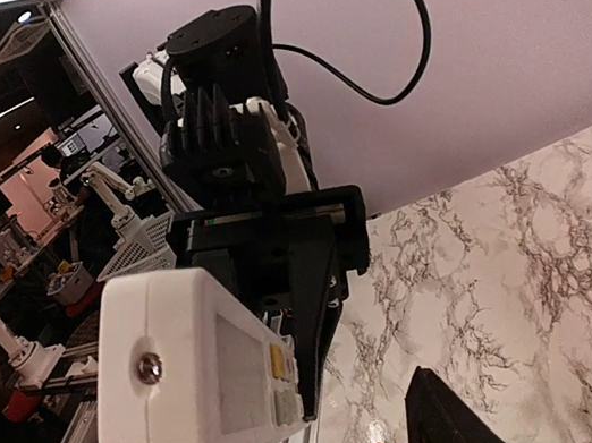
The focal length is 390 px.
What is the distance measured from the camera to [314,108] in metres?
0.691

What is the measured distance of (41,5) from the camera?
1.926ft

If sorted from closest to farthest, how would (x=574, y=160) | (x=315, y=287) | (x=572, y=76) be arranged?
(x=315, y=287) → (x=574, y=160) → (x=572, y=76)

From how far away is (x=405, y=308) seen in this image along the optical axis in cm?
51.9

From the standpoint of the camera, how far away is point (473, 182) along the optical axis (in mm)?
656

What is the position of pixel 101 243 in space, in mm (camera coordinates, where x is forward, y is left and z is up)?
(3054, 1655, -200)

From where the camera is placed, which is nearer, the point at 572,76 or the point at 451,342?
the point at 451,342

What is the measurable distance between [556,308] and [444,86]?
434mm

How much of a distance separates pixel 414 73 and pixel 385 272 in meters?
0.349

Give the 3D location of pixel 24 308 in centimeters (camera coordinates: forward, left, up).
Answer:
(270.5, 228.6, -77.2)

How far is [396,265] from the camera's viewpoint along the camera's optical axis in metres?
0.599

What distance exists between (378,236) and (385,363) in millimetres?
275

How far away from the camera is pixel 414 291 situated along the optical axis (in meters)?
0.535

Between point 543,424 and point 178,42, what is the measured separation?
0.436 m

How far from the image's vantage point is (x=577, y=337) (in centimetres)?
33.5

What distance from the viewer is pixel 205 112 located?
122mm

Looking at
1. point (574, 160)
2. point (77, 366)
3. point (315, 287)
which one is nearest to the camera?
point (315, 287)

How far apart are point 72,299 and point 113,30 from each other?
6.565 feet

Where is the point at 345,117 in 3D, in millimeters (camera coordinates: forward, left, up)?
(694, -91, 190)

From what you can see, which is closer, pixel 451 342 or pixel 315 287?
pixel 315 287

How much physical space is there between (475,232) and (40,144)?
4.501 metres

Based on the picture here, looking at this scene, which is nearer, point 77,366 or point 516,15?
point 516,15

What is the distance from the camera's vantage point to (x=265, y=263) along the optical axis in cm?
19.0
